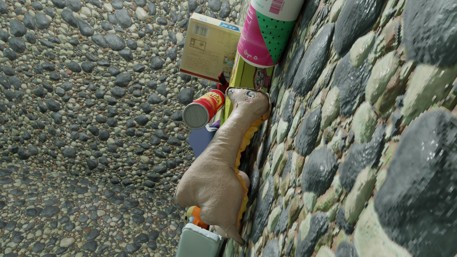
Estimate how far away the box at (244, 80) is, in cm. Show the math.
Opposite edges: (238, 52), (221, 124)
Physical span across the view ≈ 16.5 cm
Span in pixels = sqrt((238 - 221)^2 + (124 - 52)^2) = 74 px
Focal length ≈ 330 px
Distance from the camera = focal length * physical span / span in pixels = 330 * 16.5 / 74 = 73.6 cm
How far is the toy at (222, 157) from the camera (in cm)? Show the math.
Opposite edges: (246, 88), (220, 235)
Physical span across the view ≈ 27.0 cm
Span in pixels = sqrt((246 - 220)^2 + (235 - 88)^2) = 149 px
Distance from the camera = focal length * physical span / span in pixels = 330 * 27.0 / 149 = 59.8 cm
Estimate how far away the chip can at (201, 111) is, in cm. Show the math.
Opposite edges: (186, 125), (220, 91)
Physical span across the view ≈ 10.3 cm
Span in pixels = sqrt((220 - 186)^2 + (125 - 91)^2) = 48 px
Distance from the camera = focal length * physical span / span in pixels = 330 * 10.3 / 48 = 70.8 cm
